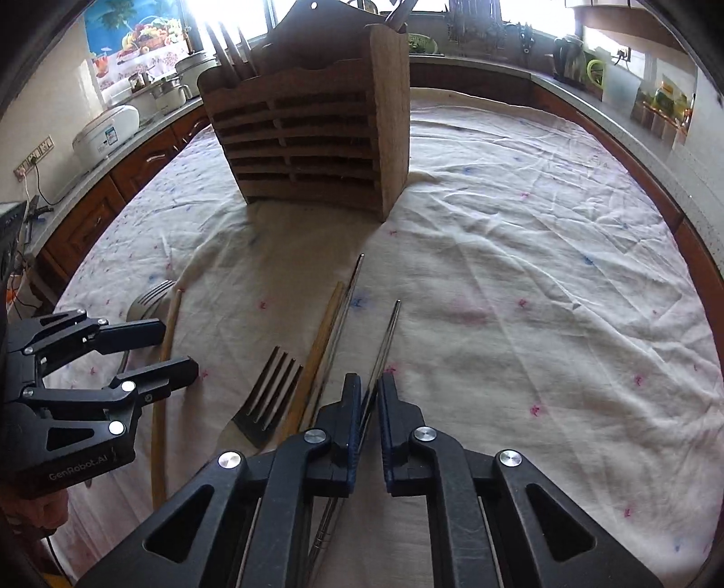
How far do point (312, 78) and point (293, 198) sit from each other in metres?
0.108

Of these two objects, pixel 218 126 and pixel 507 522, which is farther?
pixel 218 126

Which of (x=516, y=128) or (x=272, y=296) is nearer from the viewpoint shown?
(x=272, y=296)

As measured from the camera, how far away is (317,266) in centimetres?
17.3

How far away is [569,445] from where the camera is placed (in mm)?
96

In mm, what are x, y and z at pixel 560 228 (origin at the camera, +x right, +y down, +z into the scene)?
(153, -65, 176)

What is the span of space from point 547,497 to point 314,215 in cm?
21.5

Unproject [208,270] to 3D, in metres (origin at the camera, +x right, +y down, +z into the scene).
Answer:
(-0.120, -0.030, 0.184)

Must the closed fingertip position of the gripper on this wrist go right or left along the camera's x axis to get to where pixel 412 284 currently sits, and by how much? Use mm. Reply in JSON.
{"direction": "right", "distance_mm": 24}

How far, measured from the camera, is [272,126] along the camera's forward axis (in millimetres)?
155

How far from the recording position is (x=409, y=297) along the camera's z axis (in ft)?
0.506

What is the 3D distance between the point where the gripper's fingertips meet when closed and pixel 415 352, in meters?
0.028

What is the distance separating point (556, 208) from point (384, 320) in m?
0.187

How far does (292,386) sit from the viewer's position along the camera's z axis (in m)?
0.131

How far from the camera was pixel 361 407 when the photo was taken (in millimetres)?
123

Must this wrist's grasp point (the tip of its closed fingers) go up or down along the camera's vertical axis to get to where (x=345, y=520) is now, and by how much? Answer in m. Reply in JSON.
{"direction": "down", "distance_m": 0.053}

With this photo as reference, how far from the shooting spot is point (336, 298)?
0.158m

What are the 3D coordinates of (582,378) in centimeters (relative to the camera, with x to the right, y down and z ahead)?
(11.4, 3.6, 11.3)

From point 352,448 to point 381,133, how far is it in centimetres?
16.2

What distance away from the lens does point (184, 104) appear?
2.919 ft

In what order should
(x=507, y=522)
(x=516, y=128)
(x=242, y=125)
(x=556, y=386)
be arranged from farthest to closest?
1. (x=516, y=128)
2. (x=242, y=125)
3. (x=556, y=386)
4. (x=507, y=522)

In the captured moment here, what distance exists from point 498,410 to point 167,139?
1.360 metres

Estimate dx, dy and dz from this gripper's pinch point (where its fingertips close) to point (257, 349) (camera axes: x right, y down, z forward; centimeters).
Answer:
(-6.1, -1.5, 1.4)

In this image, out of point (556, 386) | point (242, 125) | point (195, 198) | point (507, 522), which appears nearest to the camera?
point (507, 522)

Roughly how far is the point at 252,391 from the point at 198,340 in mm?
55

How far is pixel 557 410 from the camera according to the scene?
108 mm

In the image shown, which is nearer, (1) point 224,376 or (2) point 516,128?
(1) point 224,376
